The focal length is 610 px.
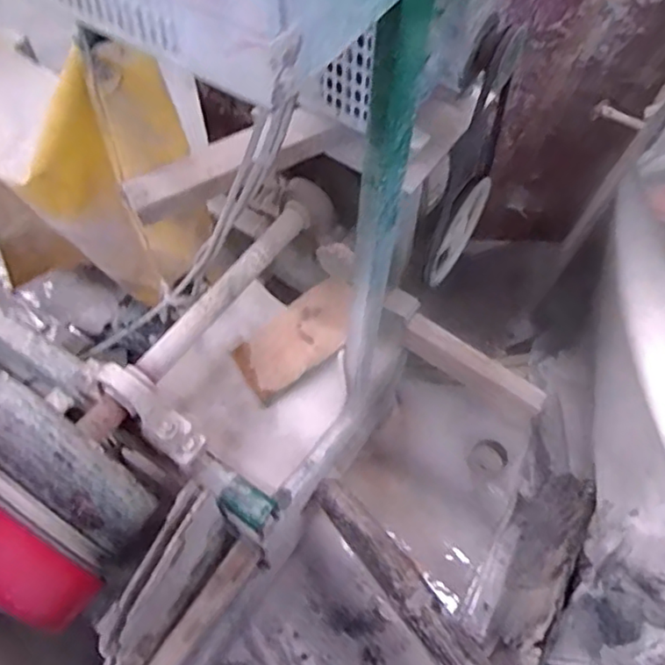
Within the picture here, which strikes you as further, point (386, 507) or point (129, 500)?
point (386, 507)

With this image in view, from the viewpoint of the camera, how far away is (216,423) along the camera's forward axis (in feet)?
3.360

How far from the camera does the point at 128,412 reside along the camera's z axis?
2.693ft

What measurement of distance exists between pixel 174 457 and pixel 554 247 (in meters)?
1.282

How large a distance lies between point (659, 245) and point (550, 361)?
644 mm

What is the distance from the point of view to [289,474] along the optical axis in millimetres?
1004

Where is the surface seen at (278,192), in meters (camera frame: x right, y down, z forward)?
(-0.091, -0.235, 1.023)

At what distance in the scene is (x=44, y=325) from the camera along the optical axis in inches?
60.64

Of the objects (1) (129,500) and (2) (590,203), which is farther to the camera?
(2) (590,203)

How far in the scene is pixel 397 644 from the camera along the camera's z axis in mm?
1225

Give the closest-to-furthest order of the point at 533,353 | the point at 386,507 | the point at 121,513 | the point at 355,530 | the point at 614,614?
1. the point at 121,513
2. the point at 614,614
3. the point at 355,530
4. the point at 386,507
5. the point at 533,353

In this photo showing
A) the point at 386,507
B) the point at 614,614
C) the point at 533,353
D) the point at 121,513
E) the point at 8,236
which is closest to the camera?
the point at 121,513

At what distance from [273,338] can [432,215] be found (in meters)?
0.351

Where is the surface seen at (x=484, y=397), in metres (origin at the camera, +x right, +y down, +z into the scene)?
(0.379, 0.163, 1.517)

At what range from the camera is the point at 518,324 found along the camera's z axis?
1.585 metres

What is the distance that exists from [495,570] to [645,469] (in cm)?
48.1

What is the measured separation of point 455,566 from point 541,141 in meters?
0.980

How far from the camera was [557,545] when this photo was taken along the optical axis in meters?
1.184

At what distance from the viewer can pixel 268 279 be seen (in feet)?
3.919

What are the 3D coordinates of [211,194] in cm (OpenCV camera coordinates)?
(-17.4, -20.0, 87.9)

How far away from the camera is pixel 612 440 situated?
108.8 cm

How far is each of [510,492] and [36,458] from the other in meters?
1.055
